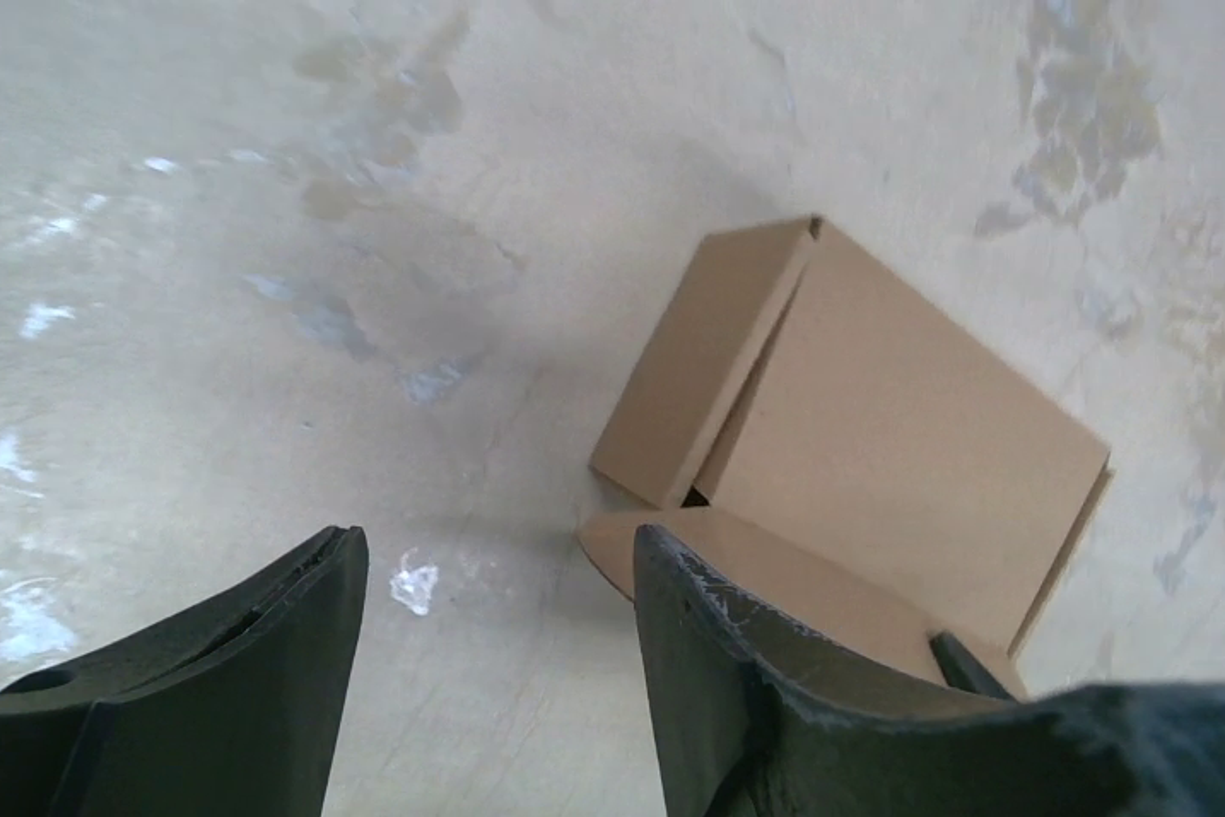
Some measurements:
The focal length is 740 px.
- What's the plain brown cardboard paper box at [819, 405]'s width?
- ~3.4 inches.
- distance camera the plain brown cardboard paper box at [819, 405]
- ~8.5 inches.
